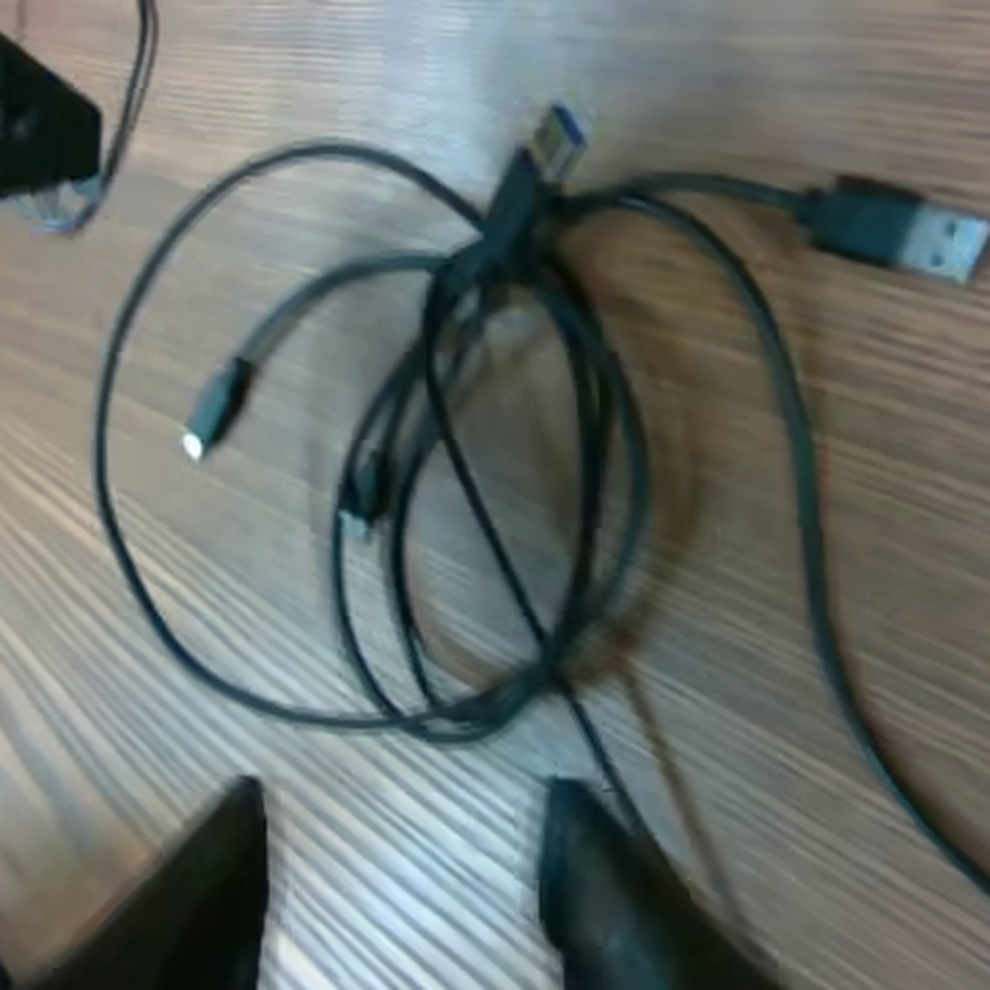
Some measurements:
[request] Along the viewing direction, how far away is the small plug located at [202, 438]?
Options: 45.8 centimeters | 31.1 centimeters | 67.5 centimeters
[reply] 31.1 centimeters
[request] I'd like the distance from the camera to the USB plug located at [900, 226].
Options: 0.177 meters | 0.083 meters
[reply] 0.177 meters
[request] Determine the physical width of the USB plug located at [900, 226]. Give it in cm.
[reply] 1.6 centimeters
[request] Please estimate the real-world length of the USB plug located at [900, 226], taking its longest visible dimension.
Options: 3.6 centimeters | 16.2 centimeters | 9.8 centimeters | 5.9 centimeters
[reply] 3.6 centimeters
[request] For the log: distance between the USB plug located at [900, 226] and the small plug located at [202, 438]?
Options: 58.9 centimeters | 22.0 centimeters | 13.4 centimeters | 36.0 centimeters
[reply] 22.0 centimeters
